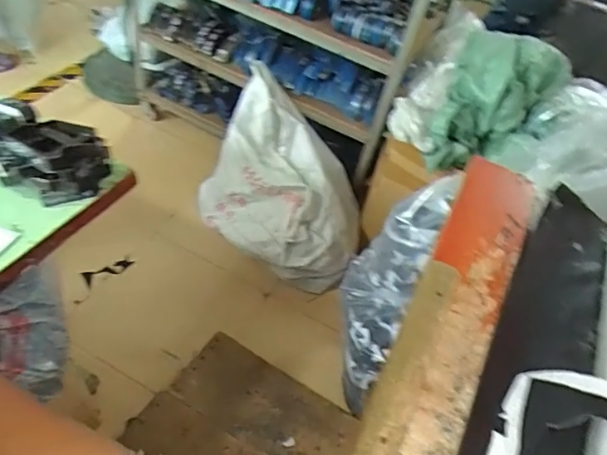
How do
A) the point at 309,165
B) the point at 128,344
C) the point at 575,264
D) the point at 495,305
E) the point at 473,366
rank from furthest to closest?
the point at 309,165 → the point at 128,344 → the point at 575,264 → the point at 495,305 → the point at 473,366

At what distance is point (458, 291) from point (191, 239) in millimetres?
1300

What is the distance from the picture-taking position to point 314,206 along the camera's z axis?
1670 millimetres

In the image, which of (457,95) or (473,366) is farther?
(457,95)

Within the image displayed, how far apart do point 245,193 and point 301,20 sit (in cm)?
60.0

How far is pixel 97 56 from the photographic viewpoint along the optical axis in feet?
7.11

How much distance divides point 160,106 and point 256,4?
2.176 ft

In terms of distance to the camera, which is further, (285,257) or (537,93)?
(285,257)

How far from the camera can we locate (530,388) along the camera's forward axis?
60.0 cm

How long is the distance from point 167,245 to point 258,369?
577mm

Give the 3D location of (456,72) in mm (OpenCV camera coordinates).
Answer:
(463, -470, 1545)

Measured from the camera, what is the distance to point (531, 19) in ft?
8.19

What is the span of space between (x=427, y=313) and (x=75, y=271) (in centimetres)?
136.8

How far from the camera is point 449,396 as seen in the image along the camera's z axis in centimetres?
56.7

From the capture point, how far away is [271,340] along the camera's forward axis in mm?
1753

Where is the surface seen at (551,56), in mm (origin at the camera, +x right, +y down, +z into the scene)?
(702, -483, 1438)

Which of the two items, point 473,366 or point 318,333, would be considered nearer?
point 473,366

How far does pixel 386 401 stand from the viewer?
1.670ft

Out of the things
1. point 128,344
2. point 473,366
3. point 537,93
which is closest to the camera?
point 473,366

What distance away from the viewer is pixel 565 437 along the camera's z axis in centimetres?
57.0

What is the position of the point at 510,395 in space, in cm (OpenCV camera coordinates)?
(23.8, 19.4, 58.6)

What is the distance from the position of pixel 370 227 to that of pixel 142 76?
114.0 cm

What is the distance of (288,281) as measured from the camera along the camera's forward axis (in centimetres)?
181.9
